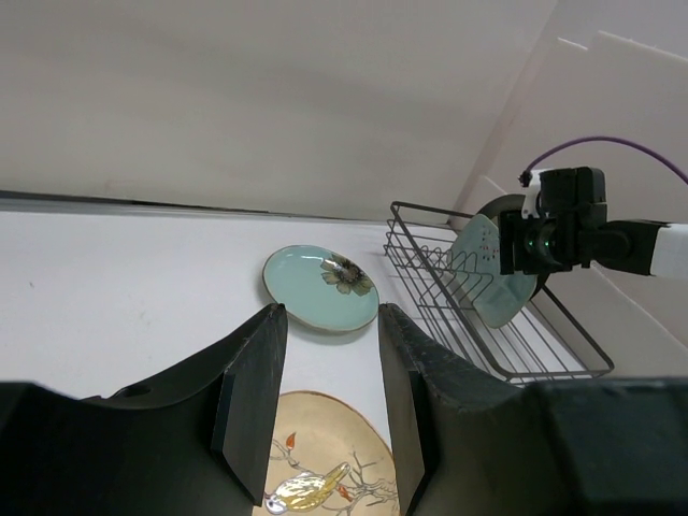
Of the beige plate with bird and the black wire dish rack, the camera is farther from the black wire dish rack.
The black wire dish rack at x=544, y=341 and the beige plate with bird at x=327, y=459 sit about 56.0 centimetres from each other.
